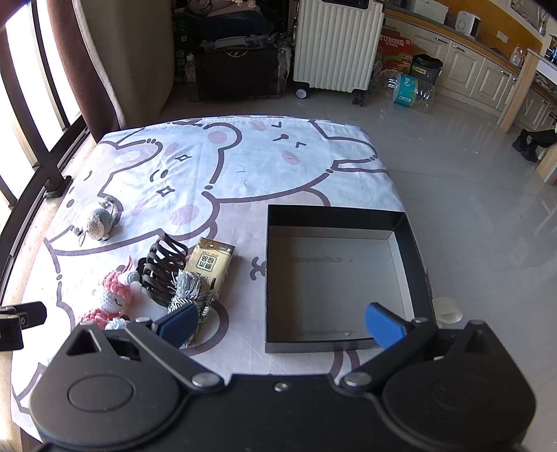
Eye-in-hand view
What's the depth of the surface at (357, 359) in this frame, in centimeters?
28.6cm
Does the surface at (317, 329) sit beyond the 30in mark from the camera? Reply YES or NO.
NO
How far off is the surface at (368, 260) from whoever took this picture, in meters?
0.369m
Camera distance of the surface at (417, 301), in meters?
0.290m
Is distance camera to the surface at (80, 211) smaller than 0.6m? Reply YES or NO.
YES
